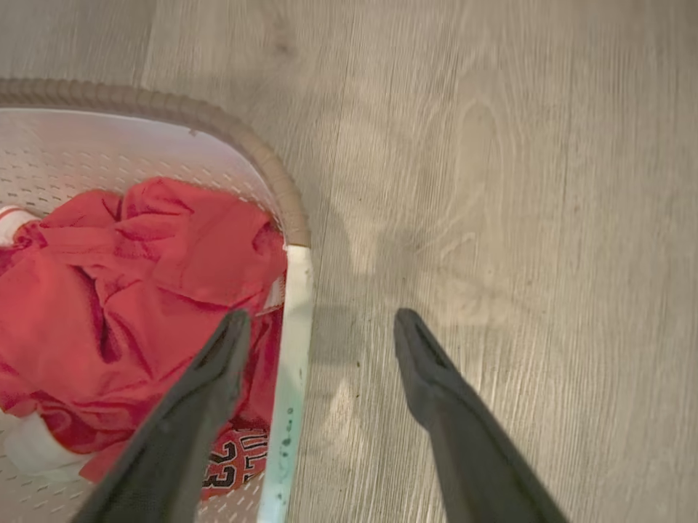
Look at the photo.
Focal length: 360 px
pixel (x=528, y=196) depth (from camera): 33.7 cm
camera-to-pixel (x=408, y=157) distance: 33.7 cm
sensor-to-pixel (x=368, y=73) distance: 34.6 cm
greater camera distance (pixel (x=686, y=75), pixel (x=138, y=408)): pixel (x=686, y=75)
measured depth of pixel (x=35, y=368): 21.5 cm
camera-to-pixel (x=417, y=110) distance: 34.3 cm
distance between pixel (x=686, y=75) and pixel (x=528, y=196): 21.0 cm
